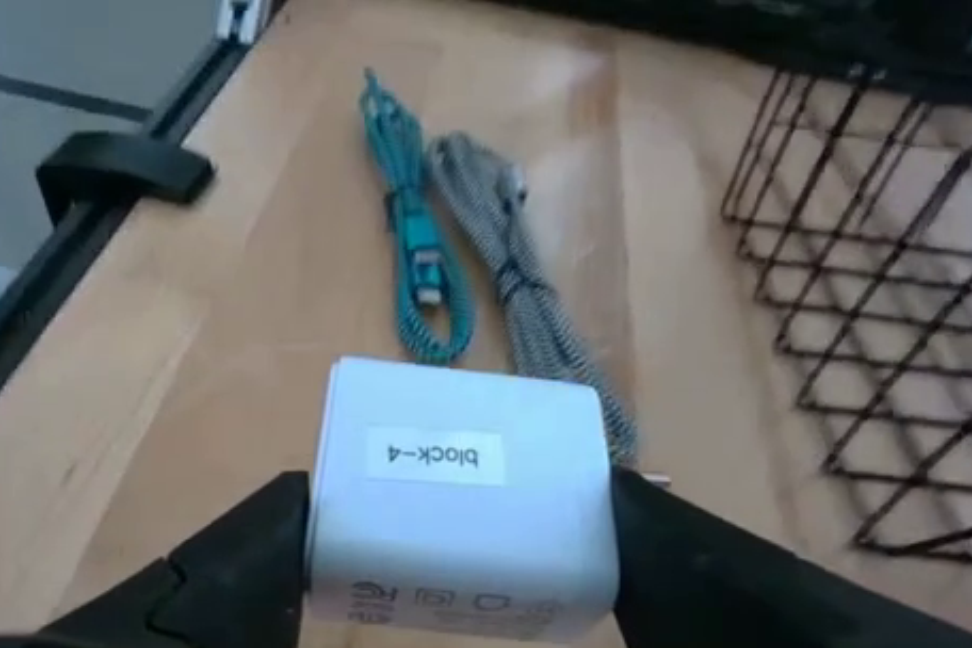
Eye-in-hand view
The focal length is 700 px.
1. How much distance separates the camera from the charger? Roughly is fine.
That's 4 inches.
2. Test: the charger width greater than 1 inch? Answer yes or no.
Yes.
